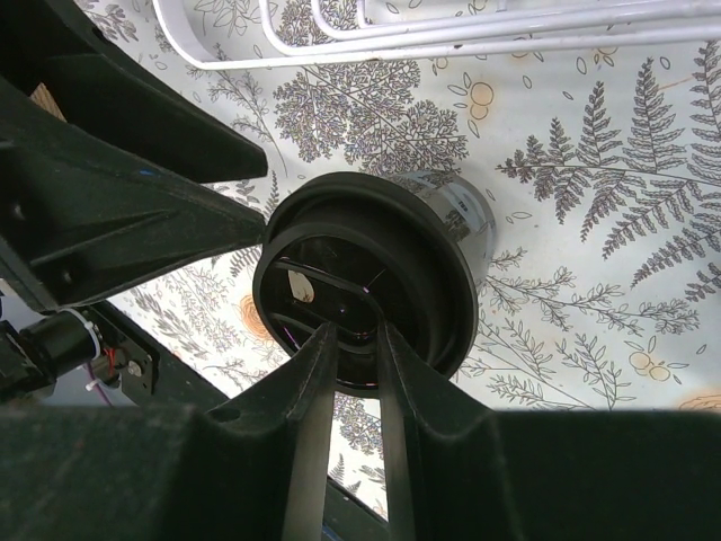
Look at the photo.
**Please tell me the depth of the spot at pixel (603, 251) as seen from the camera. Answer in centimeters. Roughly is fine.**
about 20 centimeters

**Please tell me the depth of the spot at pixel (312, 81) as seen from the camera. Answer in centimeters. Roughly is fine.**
about 25 centimeters

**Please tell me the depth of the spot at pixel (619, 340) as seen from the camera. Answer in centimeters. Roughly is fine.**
about 22 centimeters

